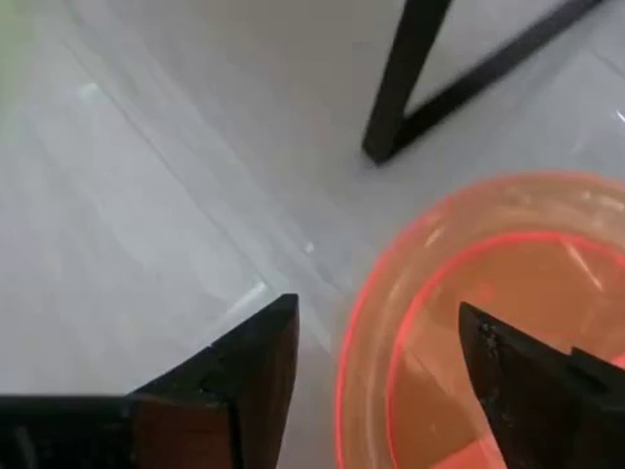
Query: With a forward move of 4cm, do the fingertips end up short of where they'd be level with the black leg at 396,129? Answer in JSON.
Result: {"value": true}
Query: Gripper to the right of the black leg at 396,129? Answer in JSON.
Result: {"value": false}
